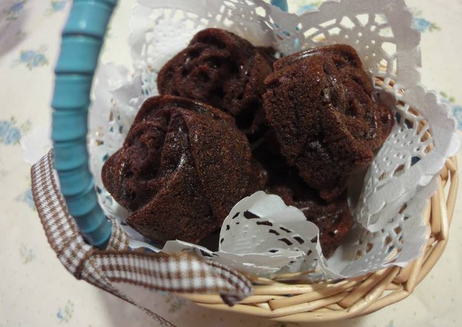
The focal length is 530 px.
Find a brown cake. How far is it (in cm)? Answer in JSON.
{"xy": [325, 116], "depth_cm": 20.9}
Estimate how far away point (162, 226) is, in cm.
21.1
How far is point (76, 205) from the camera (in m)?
0.173
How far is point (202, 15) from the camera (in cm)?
27.3
